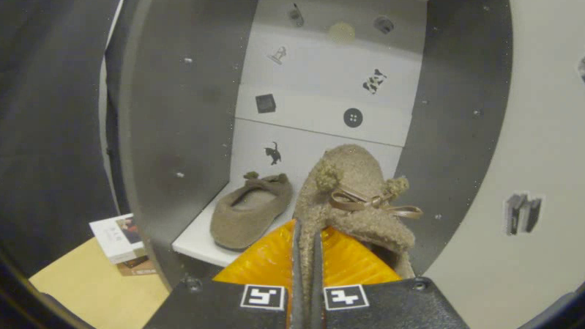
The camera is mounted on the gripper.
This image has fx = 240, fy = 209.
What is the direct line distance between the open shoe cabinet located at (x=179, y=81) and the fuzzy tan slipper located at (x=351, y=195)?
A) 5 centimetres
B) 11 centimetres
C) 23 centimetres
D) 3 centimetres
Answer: C)
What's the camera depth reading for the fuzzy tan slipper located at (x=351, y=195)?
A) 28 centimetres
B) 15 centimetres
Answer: B)
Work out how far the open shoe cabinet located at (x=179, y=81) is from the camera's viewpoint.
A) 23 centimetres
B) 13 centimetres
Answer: A)
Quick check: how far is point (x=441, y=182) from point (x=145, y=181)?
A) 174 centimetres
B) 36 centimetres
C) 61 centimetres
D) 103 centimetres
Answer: B)
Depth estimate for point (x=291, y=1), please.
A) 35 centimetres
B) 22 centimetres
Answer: A)
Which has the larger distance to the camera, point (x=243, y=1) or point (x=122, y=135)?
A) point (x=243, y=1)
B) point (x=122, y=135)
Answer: A)
